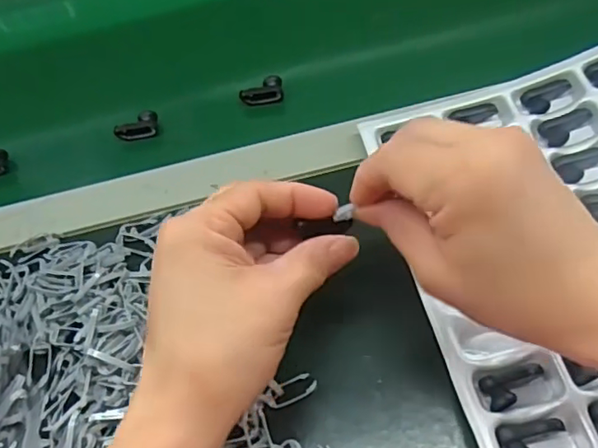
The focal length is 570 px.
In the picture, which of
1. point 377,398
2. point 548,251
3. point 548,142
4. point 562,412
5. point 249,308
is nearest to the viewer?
point 548,251

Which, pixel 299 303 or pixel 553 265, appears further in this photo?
pixel 299 303

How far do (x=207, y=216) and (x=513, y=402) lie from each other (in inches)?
7.57

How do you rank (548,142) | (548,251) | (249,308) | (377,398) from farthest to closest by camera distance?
(548,142), (377,398), (249,308), (548,251)

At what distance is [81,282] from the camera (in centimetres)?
37.7

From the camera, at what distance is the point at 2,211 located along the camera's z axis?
0.423 m

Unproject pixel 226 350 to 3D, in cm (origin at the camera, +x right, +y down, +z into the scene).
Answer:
(-3.1, 5.4, 24.4)

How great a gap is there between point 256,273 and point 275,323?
2.4cm

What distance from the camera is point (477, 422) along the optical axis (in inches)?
11.80

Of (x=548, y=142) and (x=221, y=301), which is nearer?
(x=221, y=301)

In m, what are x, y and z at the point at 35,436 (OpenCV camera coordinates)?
(-0.154, 0.125, 0.332)

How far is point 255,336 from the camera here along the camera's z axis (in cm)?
25.1

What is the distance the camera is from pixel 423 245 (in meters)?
0.263

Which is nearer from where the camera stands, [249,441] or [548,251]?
[548,251]

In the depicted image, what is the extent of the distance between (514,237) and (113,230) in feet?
0.947

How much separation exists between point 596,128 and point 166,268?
0.307 metres

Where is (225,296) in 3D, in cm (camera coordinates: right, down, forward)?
(-3.2, 3.2, 25.0)

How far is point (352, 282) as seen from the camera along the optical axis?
14.21 inches

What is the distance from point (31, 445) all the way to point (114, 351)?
70 millimetres

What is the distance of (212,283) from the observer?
0.821 ft

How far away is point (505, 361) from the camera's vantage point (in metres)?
0.317

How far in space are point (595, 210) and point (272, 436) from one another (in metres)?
0.242

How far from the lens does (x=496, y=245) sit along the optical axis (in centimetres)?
22.9
